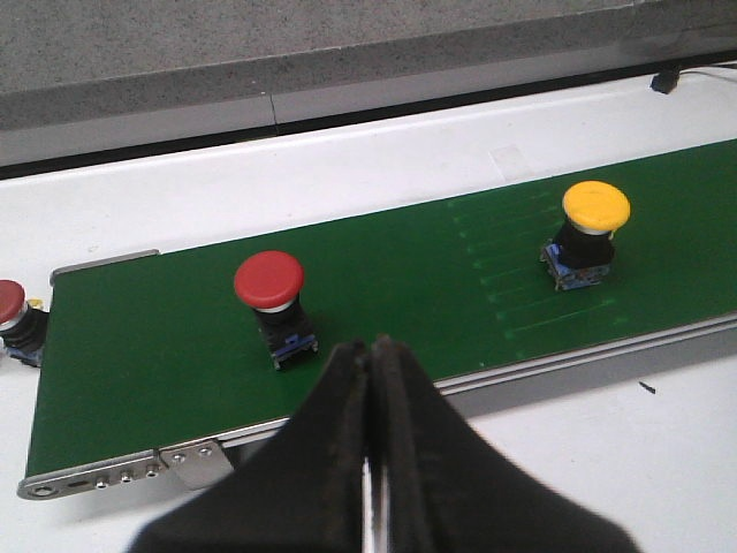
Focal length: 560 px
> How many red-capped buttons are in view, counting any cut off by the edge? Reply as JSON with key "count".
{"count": 2}
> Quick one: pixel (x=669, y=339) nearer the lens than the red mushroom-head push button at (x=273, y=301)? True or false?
False.
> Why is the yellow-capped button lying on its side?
It isn't on its side; it's standing upright with the cap on top.
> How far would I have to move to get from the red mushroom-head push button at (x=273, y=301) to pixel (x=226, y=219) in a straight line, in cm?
Roughly 24.8cm.
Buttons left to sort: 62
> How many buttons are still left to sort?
62 buttons
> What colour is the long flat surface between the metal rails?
Dark green
